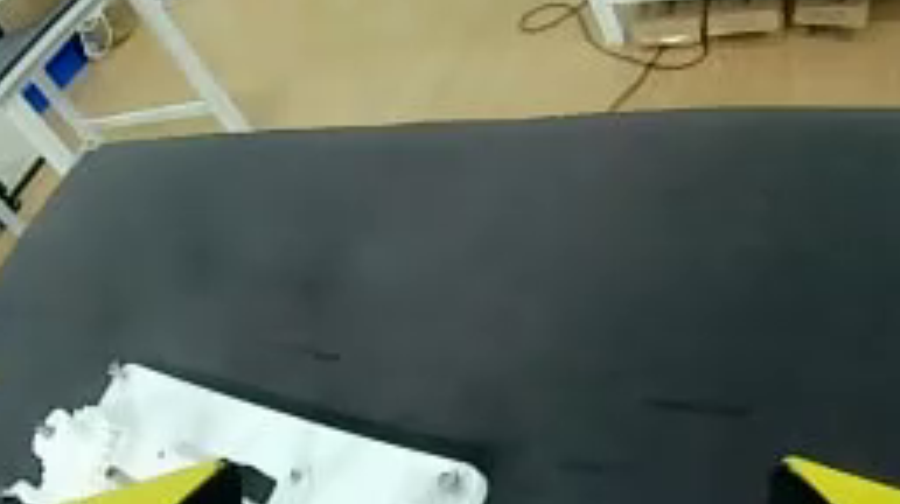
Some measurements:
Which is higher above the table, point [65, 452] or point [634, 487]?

Point [65, 452].

